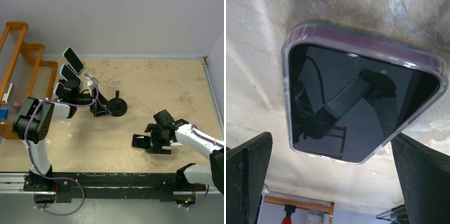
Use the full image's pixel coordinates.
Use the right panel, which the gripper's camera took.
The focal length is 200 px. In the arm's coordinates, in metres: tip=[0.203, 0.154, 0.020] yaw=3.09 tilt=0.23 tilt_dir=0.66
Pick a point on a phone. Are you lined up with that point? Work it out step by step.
Phone: at (356, 105)
Spot straight below the gripper: (332, 130)
Offset right in the picture ≈ 0.014 m
Offset up in the picture ≈ 0.037 m
Picture right, in the arm's axes = (cos(yaw), sin(yaw)) = (cos(3.09), sin(3.09)) = (-0.999, 0.052)
Picture up, in the arm's axes = (-sin(yaw), cos(yaw)) = (-0.052, -0.999)
Move = offset right × picture right + offset up × picture up = 0.014 × (-0.999, 0.052) + 0.037 × (-0.052, -0.999) = (-0.016, -0.036) m
New position = tip + move = (0.203, 0.154) + (-0.016, -0.036) = (0.187, 0.118) m
Length of the move = √((-0.016)² + (-0.036)²) = 0.039 m
Lined up (within 0.02 m)? 0.039 ≥ 0.02, so no
